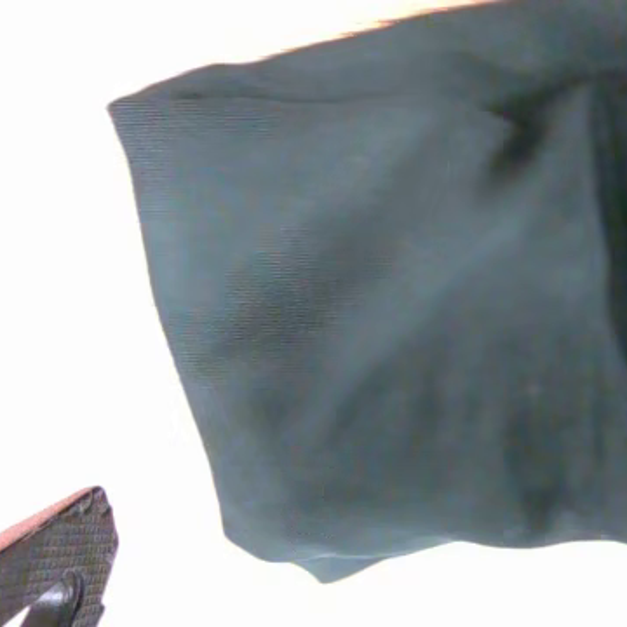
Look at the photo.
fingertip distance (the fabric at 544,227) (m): 0.12
